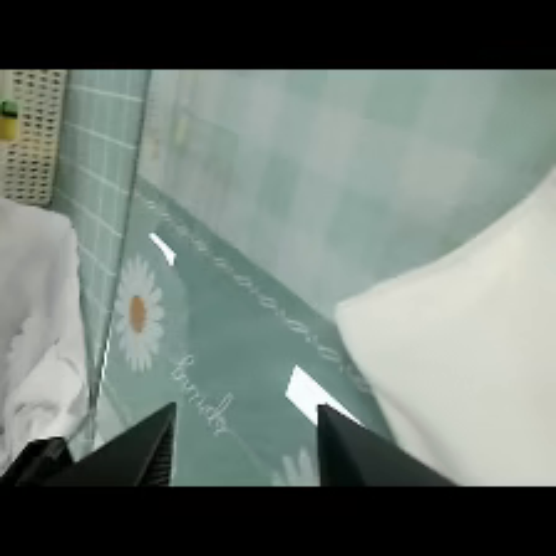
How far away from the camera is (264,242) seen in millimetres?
396

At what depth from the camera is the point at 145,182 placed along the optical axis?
0.567 metres

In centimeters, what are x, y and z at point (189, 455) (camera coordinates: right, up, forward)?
(-4.5, -12.9, 50.1)

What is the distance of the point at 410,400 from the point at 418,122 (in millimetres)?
138

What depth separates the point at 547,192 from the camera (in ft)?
0.736

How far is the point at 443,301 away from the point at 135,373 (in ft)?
1.310

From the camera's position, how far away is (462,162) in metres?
0.258

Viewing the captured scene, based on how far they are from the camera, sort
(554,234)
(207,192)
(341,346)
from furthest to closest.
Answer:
1. (207,192)
2. (341,346)
3. (554,234)

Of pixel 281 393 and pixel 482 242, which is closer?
pixel 482 242

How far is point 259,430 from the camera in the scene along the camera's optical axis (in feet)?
1.335

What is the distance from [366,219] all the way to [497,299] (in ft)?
0.301

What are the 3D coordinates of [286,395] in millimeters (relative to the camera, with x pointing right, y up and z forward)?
(30, -58, 379)

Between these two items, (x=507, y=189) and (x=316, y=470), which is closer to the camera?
(x=507, y=189)

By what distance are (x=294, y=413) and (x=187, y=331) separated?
15.7cm

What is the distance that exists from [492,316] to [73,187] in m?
0.642

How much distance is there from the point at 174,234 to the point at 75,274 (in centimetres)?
29.2

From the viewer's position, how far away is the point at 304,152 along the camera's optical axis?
1.168 feet

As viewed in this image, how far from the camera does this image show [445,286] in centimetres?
26.5

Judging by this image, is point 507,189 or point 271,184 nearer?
point 507,189

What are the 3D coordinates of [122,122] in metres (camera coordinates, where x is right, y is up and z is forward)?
(-0.127, 0.200, 0.611)

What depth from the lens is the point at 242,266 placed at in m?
0.421

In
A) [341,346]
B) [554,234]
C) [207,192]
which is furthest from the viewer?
[207,192]

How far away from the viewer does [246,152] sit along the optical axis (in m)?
0.412
